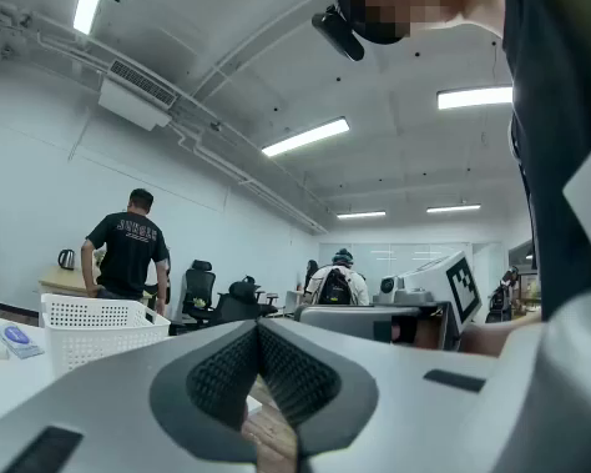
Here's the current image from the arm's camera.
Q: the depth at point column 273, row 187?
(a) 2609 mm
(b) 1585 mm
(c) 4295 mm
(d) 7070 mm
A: (c)
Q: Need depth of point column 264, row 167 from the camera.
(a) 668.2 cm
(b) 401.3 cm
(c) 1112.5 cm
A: (b)
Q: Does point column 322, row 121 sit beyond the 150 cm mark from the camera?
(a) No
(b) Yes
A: (b)
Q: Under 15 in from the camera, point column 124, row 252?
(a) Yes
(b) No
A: (b)
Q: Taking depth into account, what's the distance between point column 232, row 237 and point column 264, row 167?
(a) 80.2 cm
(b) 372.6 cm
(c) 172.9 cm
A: (c)
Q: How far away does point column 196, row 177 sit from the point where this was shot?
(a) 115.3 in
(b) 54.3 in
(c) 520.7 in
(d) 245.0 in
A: (a)
